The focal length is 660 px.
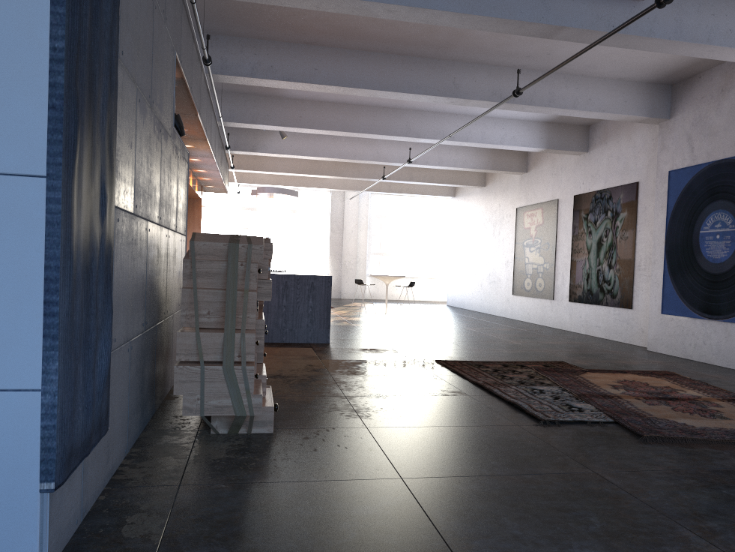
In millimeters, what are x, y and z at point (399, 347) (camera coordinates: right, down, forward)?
(452, 999, 9232)

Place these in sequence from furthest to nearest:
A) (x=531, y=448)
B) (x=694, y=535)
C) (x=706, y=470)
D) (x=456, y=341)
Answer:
(x=456, y=341)
(x=531, y=448)
(x=706, y=470)
(x=694, y=535)

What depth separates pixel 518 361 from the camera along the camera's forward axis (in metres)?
8.04

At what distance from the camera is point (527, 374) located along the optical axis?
6997 millimetres

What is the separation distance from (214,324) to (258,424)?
70 centimetres

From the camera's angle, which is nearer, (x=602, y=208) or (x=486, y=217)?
(x=602, y=208)

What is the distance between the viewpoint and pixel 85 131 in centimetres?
249

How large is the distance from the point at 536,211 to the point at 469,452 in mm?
11601

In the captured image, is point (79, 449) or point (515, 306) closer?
point (79, 449)

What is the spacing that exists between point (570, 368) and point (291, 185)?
14.0 meters

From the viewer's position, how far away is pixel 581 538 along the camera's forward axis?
8.79 feet

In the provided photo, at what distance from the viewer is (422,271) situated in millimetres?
24073

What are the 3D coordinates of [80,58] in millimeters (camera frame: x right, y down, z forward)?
(-1014, -769, 2424)

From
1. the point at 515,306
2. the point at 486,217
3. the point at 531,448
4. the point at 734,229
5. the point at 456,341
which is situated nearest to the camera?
the point at 531,448

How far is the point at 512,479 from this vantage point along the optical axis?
11.3 ft

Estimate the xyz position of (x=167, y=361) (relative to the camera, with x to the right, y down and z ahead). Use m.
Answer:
(-1.60, 0.68, 5.41)

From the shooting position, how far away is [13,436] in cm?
223

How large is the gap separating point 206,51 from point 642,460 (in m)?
5.70

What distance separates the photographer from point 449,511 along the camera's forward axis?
2.96 metres

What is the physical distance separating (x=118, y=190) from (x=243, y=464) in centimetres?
156

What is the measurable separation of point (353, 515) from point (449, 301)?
1858 centimetres

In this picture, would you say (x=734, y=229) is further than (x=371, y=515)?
Yes

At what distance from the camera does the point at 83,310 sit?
100 inches
